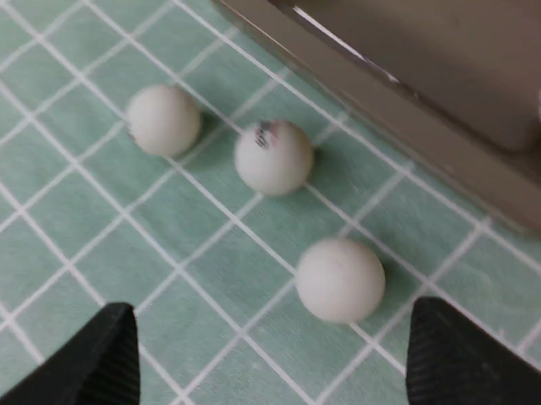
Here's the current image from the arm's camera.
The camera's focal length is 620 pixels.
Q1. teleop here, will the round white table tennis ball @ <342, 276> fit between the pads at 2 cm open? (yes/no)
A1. No.

